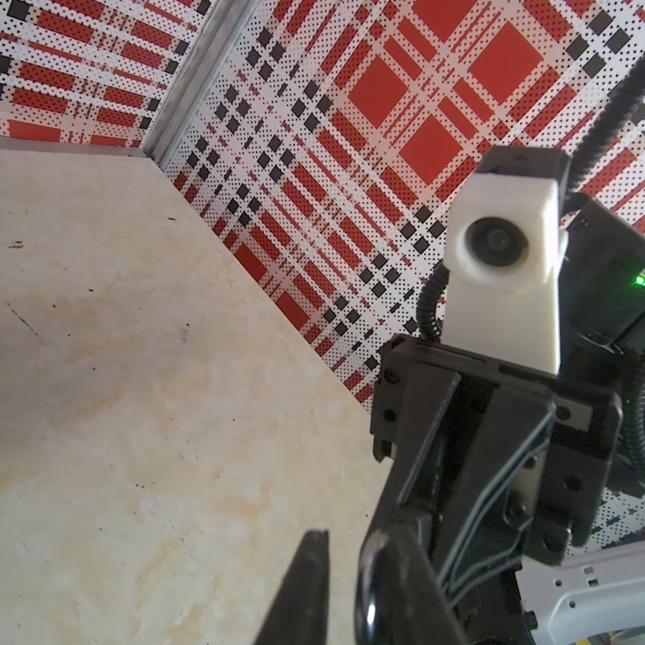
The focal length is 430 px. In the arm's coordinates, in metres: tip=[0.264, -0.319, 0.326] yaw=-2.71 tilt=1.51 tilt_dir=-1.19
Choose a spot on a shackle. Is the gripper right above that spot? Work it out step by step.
Shackle: at (366, 596)
Spot straight below the gripper: (353, 556)
Gap right in the image ≈ -0.003 m
Gap up in the image ≈ -0.011 m
Image right, in the arm's axes = (cos(yaw), sin(yaw)) = (cos(-2.71), sin(-2.71)) = (-0.908, -0.418)
Image up, in the arm's axes = (-sin(yaw), cos(yaw)) = (0.418, -0.908)
Move = gap right * image right + gap up * image up = -0.003 * (-0.908, -0.418) + (-0.011) * (0.418, -0.908) = (-0.002, 0.011) m
Target = tip + move = (0.264, -0.319) + (-0.002, 0.011) = (0.262, -0.308) m
Distance to move = sqrt((-0.002)^2 + 0.011^2) = 0.011 m
Lined up (within 0.02 m)? 0.011 < 0.02, so yes
